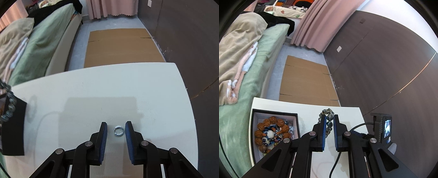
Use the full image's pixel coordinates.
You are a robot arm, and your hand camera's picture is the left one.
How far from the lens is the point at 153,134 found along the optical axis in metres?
0.111

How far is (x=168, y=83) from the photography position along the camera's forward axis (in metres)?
0.142

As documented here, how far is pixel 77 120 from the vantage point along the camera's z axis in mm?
133

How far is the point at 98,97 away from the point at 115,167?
0.103m

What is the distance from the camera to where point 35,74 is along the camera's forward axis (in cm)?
34.2

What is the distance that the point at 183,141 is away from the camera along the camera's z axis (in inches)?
3.80

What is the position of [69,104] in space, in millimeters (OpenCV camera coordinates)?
(-64, 23, 146)

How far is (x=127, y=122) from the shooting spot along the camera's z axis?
0.113 m

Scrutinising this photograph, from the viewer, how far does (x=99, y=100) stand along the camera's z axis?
144mm

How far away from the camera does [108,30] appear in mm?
1022

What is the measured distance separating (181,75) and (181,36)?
0.898ft

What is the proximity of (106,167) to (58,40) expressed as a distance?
713 millimetres

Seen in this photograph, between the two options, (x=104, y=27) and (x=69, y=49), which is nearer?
(x=69, y=49)

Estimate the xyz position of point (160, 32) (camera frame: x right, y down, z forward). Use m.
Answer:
(0.455, -0.533, 0.702)

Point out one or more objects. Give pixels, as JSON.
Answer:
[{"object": "silver ring", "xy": [119, 131]}]

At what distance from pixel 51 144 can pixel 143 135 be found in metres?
0.142

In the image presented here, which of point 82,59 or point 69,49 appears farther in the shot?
point 82,59
